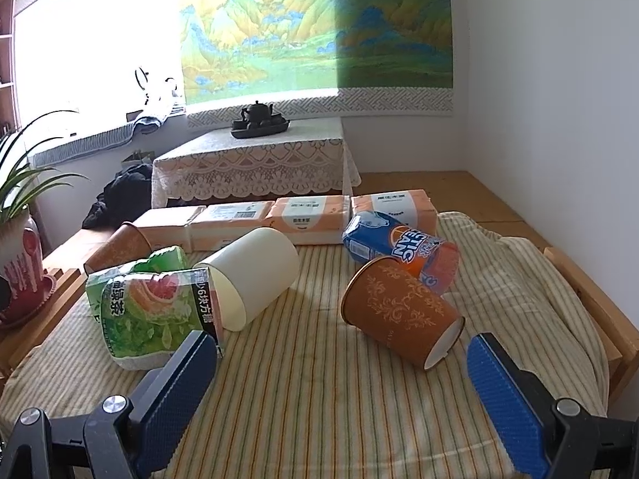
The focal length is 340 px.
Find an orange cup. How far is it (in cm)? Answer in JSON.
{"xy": [386, 302], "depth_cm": 25.6}
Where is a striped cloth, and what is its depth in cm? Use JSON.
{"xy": [312, 431], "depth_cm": 21.0}
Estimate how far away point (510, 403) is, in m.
0.07
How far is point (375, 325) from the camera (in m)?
0.26
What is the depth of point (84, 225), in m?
1.35
